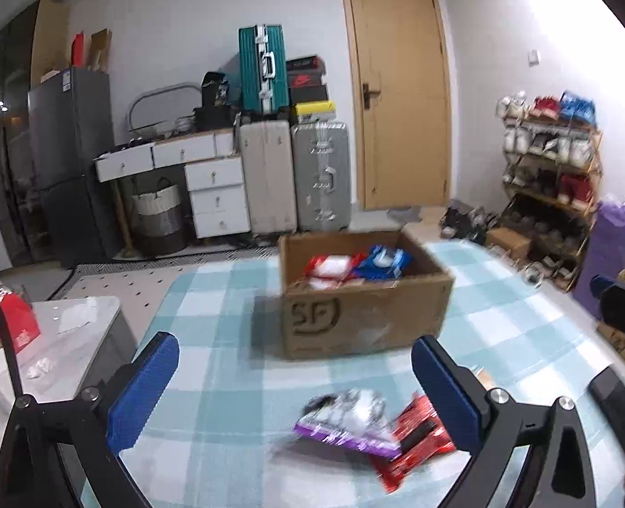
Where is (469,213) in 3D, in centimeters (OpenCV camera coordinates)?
(140.6, -35.9, 221.0)

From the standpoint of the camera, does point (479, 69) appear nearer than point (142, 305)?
No

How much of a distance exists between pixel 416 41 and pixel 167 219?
282.9 cm

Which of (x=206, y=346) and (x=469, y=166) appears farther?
(x=469, y=166)

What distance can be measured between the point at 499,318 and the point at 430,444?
13.53 inches

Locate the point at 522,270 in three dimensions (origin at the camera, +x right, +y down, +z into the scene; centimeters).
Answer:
(134.9, 10.1, 142.2)

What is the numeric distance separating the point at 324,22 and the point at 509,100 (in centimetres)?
166.2

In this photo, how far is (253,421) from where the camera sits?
299mm

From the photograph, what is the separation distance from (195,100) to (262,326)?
2242 mm

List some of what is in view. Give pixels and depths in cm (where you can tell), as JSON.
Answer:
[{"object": "blurred purple packet", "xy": [347, 418], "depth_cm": 23.8}, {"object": "wooden door", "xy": [401, 105], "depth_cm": 230.0}, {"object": "grey side table", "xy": [89, 327], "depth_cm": 58.3}, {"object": "red carton", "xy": [18, 321]}, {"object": "shoe rack", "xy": [548, 173]}]

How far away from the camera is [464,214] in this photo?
2.241 metres

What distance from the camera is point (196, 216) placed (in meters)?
1.959

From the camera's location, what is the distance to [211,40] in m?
1.756

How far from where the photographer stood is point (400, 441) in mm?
230

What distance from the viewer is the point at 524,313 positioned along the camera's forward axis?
440 mm

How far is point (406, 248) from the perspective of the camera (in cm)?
49.1

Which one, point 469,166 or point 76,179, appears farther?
point 469,166

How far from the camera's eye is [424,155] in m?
2.555
